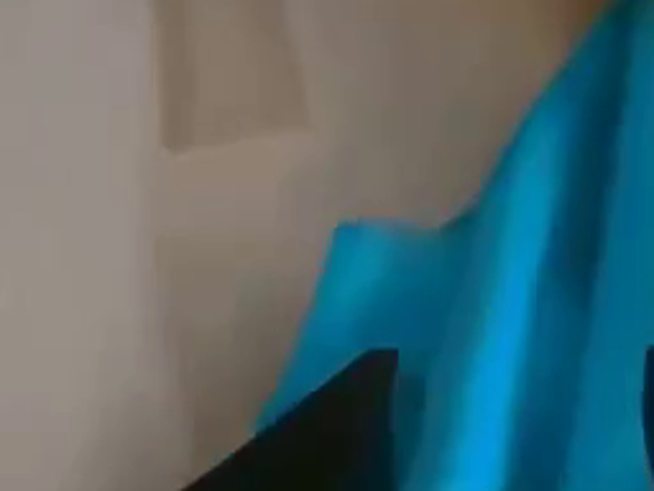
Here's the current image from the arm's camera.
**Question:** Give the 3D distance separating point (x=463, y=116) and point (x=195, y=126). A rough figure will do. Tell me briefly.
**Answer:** It's about 0.06 metres.

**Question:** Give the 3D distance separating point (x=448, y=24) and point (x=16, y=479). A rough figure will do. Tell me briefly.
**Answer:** It's about 0.13 metres.

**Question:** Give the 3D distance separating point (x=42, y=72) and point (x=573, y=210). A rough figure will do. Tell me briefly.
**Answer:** It's about 0.12 metres.

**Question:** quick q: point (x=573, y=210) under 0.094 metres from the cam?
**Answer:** no

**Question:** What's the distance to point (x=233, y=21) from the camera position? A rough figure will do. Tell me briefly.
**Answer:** I'd estimate 0.18 metres.

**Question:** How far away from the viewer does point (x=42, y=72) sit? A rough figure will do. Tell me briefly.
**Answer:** 0.18 metres, roughly.

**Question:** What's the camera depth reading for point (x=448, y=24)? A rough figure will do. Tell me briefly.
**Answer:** Close to 0.18 metres.

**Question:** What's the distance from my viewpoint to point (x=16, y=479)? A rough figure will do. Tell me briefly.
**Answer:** I'd say 0.17 metres.

